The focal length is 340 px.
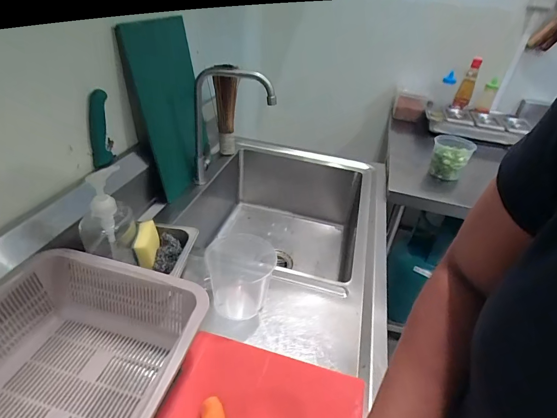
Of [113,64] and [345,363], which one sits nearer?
[345,363]

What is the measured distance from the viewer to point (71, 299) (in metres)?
0.542

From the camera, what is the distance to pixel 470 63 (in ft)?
4.168

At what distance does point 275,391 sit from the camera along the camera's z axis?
465mm

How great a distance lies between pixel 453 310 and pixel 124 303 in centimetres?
45.4

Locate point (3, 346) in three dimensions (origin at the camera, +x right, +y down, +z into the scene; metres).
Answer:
(-0.389, 0.195, 0.481)

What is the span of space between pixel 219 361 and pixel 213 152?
72.2 centimetres

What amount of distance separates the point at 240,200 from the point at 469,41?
1002mm

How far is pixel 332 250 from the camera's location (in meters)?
1.071

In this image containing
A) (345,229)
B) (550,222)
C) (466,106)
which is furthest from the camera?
(466,106)

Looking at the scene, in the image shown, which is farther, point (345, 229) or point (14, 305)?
point (345, 229)

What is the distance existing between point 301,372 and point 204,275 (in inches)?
10.52

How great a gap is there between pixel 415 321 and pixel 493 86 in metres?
1.324

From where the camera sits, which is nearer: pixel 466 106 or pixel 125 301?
pixel 125 301

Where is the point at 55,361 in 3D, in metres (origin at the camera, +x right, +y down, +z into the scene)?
(-0.317, 0.217, 0.483)

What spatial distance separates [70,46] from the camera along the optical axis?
625 millimetres

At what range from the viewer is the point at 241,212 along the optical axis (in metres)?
1.216

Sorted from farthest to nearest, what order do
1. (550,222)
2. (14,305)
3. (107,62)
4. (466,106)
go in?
(466,106), (107,62), (14,305), (550,222)

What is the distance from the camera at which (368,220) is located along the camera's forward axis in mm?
806

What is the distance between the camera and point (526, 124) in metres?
1.309

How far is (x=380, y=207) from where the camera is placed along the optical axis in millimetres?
872

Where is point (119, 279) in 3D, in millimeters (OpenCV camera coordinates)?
(-237, 105, 507)

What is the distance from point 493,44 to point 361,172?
0.737 meters
